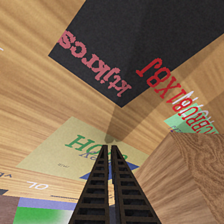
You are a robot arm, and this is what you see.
So how far away from us is the bin near (198, 178) in this picture?
A: 3 cm
B: 11 cm
C: 19 cm
D: 6 cm
B: 11 cm
Tell me how far into the scene point (75, 50) sits, measured from the camera.
A: 7 cm
B: 11 cm
A: 7 cm
Ranking point (3, 131) and point (92, 78) by distance from the camera, which comes out farther?
A: point (3, 131)
B: point (92, 78)
A: point (3, 131)
Which one is deeper in the image, point (221, 121) or point (83, 72)?
A: point (83, 72)
B: point (221, 121)
B: point (221, 121)
What's the camera's distance to point (61, 89)?
A: 16 cm
B: 8 cm
B: 8 cm
Can you measure the bin near (198, 178) to point (221, 121)?
A: 22 cm
B: 6 cm
C: 11 cm
B: 6 cm
Depth of point (9, 186) from the viewer?
A: 34 cm
B: 18 cm
B: 18 cm
Point (61, 89) from point (92, 78), distance? No need to be exact.
2 cm
